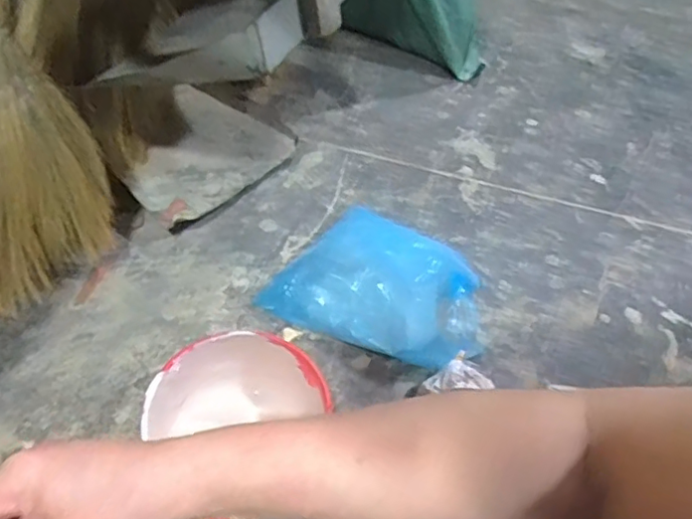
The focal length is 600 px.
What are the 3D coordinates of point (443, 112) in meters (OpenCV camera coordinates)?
(0.180, -0.270, 1.101)

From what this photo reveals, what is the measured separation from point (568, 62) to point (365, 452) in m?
1.16

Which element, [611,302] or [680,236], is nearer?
[611,302]

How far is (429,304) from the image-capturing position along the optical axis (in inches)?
27.69

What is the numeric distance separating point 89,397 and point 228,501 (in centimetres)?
48.9

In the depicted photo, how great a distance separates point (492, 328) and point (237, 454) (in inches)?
22.64

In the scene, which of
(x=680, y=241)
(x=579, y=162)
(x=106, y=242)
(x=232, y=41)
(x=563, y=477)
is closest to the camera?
(x=563, y=477)

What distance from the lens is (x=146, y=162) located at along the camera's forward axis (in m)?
0.88

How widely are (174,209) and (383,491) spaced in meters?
0.62

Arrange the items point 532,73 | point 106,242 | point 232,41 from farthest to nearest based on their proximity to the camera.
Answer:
point 532,73 → point 106,242 → point 232,41

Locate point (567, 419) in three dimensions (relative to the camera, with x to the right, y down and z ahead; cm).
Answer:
(10.7, 7.7, 29.0)

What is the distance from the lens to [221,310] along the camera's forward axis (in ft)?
2.63

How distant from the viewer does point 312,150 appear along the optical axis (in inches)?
39.91

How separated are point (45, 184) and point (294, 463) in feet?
1.56

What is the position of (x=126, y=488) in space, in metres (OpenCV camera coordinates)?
(-0.104, 0.109, 0.285)

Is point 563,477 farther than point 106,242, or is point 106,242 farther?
point 106,242

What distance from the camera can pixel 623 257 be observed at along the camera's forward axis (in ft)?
3.03

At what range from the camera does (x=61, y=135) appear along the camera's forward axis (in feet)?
2.03

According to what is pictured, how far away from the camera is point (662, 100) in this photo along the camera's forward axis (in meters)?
1.21

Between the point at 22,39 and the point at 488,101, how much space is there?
80.2 cm

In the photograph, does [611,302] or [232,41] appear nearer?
[232,41]

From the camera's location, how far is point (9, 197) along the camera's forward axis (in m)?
0.59

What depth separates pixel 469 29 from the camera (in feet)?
3.60
